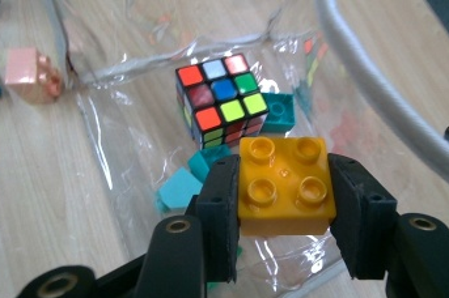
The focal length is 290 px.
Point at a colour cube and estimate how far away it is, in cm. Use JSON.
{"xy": [220, 99], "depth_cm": 21.0}
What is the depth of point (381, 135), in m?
0.30
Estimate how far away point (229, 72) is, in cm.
21.8
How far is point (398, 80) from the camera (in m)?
0.33
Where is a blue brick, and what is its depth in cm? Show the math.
Pixel: (182, 186)
Endpoints: (161, 211), (193, 175)
Span in the image = sqrt((193 - 161)**2 + (211 - 175)**2) = 48 px
Real span ~ 3.7 cm
Distance = focal length * real span / span in the image = 290 * 3.7 / 48 = 22.4 cm
